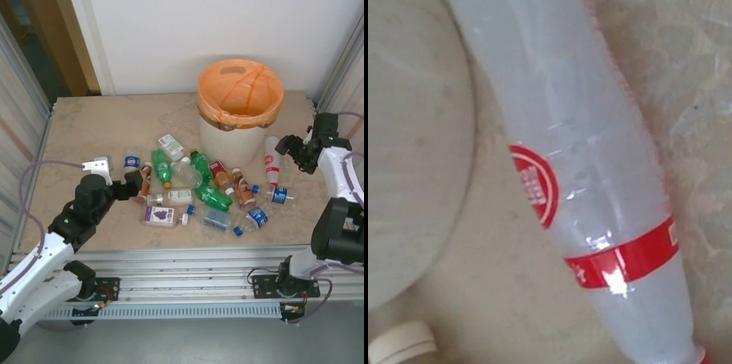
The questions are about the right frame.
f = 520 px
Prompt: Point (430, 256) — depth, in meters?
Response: The camera is separated from point (430, 256) by 0.27 meters.

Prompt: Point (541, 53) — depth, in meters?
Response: The camera is separated from point (541, 53) by 0.19 meters.

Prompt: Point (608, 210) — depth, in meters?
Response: The camera is separated from point (608, 210) by 0.19 meters.

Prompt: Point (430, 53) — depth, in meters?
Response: The camera is separated from point (430, 53) by 0.23 meters.

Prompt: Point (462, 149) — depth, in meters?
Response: The camera is separated from point (462, 149) by 0.25 meters.

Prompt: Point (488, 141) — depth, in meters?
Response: The camera is separated from point (488, 141) by 0.26 meters.

